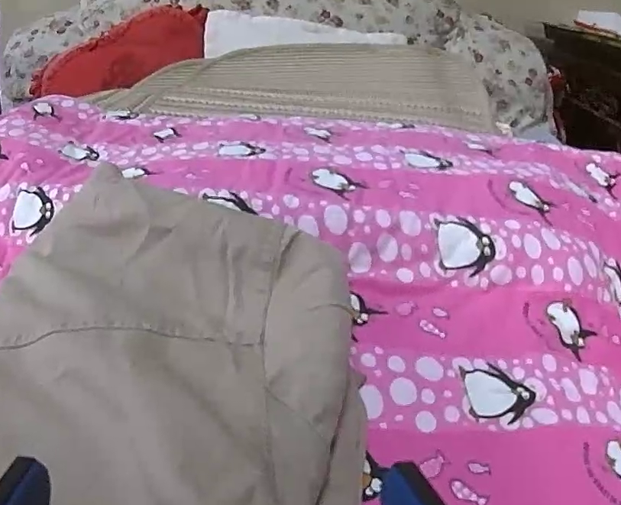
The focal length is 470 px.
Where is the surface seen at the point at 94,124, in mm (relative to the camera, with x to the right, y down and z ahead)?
(-282, -184, 574)

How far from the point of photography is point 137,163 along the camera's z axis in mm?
467

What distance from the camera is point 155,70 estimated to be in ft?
2.848

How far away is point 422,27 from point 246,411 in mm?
1010

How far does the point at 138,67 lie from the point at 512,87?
80.5 cm

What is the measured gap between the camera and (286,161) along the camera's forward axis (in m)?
0.450

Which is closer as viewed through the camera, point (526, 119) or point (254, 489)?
point (254, 489)

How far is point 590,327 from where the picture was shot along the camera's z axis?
340 millimetres

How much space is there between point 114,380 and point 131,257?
0.318ft

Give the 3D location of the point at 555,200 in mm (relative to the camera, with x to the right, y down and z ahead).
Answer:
(250, -62, 428)

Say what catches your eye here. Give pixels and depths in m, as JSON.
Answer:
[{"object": "garment", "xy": [156, 350], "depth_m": 0.184}, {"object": "blanket", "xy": [537, 311], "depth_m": 0.346}]

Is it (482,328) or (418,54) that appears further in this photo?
(418,54)

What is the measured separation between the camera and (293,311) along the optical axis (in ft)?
0.706

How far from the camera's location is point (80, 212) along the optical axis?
28.2 centimetres

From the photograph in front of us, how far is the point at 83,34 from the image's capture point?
96.0 centimetres

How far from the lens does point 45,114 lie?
21.41 inches

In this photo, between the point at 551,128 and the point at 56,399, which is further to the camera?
the point at 551,128

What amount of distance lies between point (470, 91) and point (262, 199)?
0.563 meters
